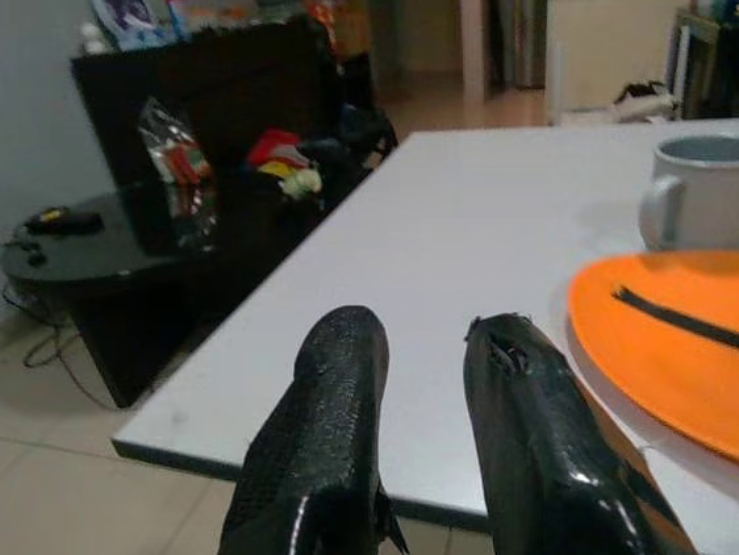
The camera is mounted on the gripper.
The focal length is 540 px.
- farther from viewpoint point (617, 329) vs point (610, 430): Point (617, 329)
- distance point (617, 329) to point (228, 396): 0.254 meters
- point (228, 396) camera distance: 0.351 meters
- est. distance point (267, 434) to point (610, 430): 0.043 meters
- farther of point (267, 434) and point (631, 295): Point (631, 295)
